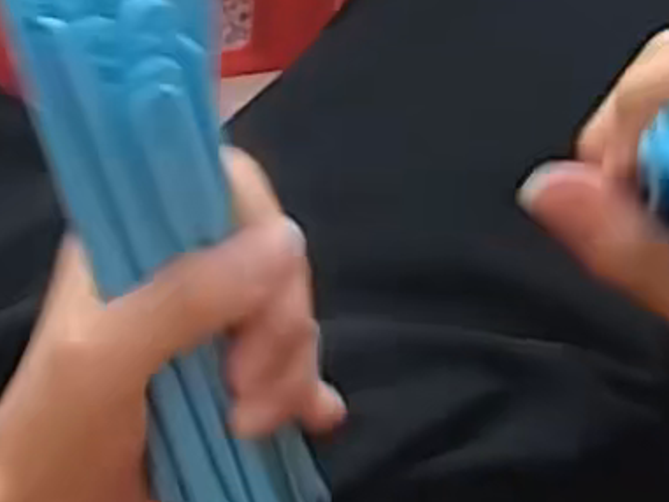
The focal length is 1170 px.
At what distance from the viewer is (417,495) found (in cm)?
37.7

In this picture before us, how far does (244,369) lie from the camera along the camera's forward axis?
0.28 m

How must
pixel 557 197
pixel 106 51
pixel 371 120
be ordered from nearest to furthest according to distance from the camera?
pixel 106 51
pixel 557 197
pixel 371 120

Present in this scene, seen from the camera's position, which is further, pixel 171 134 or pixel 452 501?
pixel 452 501

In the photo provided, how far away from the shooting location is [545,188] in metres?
0.27

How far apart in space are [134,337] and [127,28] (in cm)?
6.8

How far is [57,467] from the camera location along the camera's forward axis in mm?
268

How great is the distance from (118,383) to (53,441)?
0.02 meters

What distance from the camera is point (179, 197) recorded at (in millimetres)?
257

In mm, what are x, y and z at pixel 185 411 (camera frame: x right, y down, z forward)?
(-36, 39, 279)

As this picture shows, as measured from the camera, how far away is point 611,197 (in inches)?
10.43

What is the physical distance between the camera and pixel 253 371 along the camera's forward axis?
0.28 meters

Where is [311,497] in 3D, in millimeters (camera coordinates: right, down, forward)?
(-7, 68, 325)

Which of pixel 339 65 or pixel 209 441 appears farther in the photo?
pixel 339 65

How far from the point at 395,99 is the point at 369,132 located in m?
0.02

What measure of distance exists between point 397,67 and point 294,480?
19.4 centimetres

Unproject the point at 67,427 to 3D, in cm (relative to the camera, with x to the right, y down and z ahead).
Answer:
(-6.1, 4.0, 26.2)

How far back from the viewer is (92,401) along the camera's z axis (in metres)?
0.26

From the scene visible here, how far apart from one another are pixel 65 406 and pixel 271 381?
50 millimetres

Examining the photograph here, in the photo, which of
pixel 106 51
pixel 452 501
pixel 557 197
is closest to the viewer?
pixel 106 51

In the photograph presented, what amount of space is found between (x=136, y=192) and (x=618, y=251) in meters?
0.11

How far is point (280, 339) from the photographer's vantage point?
0.917 ft

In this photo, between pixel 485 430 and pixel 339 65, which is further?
pixel 339 65
